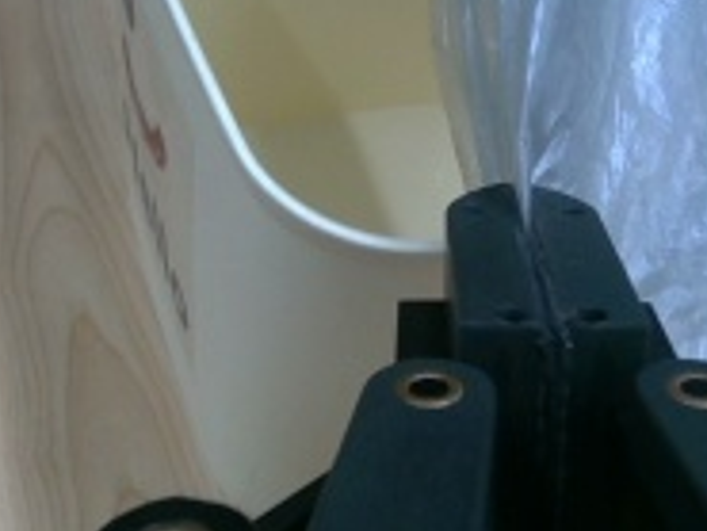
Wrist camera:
Question: Tell me the distance between the camera and point (265, 227). In meters, please.
Answer: From the viewpoint of this photo, point (265, 227) is 0.109 m away.

Question: Please compute the straight-line distance between point (89, 414) and the bag at (678, 32). In meters, please.
Answer: The 3D distance between point (89, 414) and the bag at (678, 32) comes to 0.187 m.

Question: distance from camera to the bag at (678, 32) in meters?
Answer: The camera sees the bag at (678, 32) at a depth of 0.153 m.

Question: Point (265, 227) from point (536, 189), distance in meters?
Answer: The distance separating point (265, 227) and point (536, 189) is roughly 0.039 m.

Question: If I drew a straight line from point (498, 257) to point (605, 464), how long would it be in meters?
Answer: Point (605, 464) lies at a distance from point (498, 257) of about 0.025 m.

Question: What distance is there between point (590, 303) and point (326, 242) in meters?
Answer: The distance separating point (590, 303) and point (326, 242) is roughly 0.033 m.

